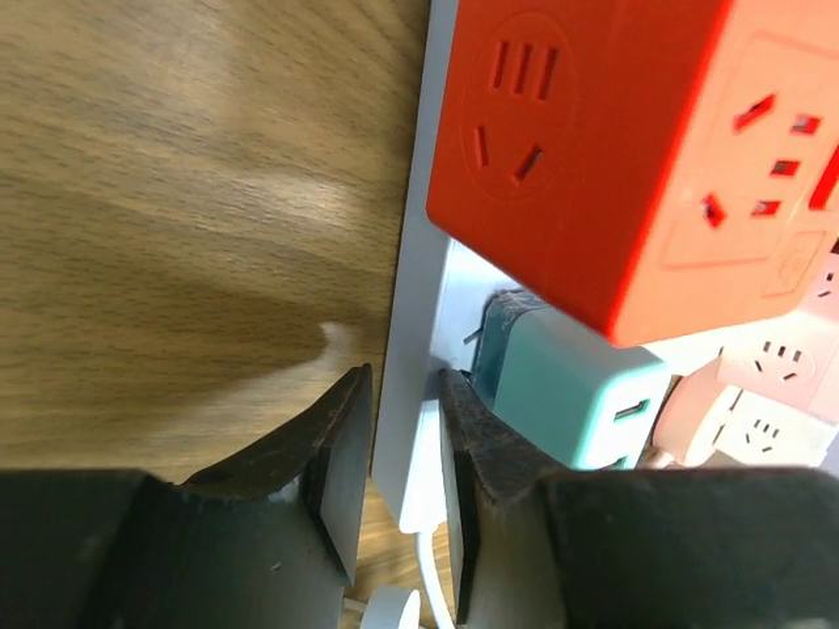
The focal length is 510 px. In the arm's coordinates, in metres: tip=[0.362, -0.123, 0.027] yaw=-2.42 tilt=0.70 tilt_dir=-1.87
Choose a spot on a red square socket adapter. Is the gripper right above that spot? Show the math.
Red square socket adapter: at (636, 153)
Where the gripper would land: (402, 377)
Offset right in the image ≈ 0.002 m
Offset up in the image ≈ 0.075 m
Image right, in the arm's axes = (cos(yaw), sin(yaw)) = (cos(-2.42), sin(-2.42)) = (-0.751, -0.661)
Image up, in the arm's axes = (-sin(yaw), cos(yaw)) = (0.661, -0.751)
Move = offset right × image right + offset up × image up = 0.002 × (-0.751, -0.661) + 0.075 × (0.661, -0.751) = (0.048, -0.058) m
Target = tip + move = (0.362, -0.123) + (0.048, -0.058) = (0.410, -0.181) m
Length of the move = √(0.048² + (-0.058)²) = 0.075 m
Lined up (within 0.02 m)? 0.075 ≥ 0.02, so no
